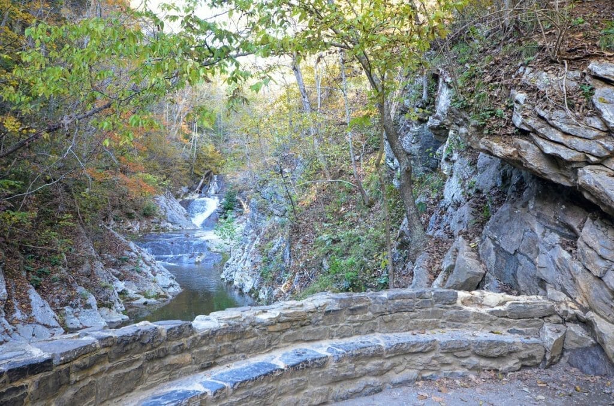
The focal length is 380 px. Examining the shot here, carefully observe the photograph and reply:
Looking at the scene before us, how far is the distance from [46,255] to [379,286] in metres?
7.75

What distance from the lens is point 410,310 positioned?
4.39m

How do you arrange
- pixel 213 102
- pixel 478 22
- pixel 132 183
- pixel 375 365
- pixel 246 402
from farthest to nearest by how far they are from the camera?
pixel 213 102 > pixel 132 183 > pixel 478 22 > pixel 375 365 > pixel 246 402

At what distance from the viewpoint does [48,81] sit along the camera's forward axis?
4.98 metres

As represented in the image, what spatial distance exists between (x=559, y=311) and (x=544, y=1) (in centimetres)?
432

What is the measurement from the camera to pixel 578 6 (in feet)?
19.9

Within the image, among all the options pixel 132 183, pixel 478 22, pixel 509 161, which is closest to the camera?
pixel 509 161

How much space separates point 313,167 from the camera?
11.5 metres

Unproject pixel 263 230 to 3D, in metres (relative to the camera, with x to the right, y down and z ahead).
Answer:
(-1.57, 1.01, 13.92)

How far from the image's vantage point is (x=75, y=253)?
31.3 feet

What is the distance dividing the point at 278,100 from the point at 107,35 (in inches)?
300

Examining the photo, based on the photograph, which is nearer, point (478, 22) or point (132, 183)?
point (478, 22)

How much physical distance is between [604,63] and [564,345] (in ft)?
11.2

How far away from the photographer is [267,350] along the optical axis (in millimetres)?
3693

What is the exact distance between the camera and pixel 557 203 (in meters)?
5.06

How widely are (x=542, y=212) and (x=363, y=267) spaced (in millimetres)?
3748

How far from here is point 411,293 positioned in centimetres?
439

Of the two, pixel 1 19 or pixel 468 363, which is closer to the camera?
pixel 468 363

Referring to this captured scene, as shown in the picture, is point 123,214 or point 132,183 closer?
point 132,183

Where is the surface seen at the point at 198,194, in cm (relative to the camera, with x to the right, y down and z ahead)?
(-847, -63, 2992)

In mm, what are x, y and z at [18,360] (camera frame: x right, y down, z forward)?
(-1742, 955, 2324)

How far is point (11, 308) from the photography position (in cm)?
696

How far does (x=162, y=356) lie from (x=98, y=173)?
343 inches
